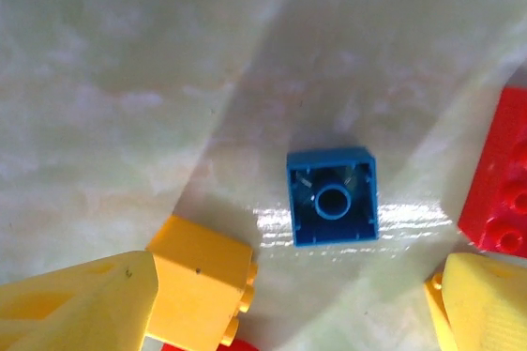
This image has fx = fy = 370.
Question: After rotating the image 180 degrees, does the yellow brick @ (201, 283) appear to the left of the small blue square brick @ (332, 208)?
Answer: no

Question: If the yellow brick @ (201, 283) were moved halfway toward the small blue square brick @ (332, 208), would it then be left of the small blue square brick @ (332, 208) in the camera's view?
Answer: yes

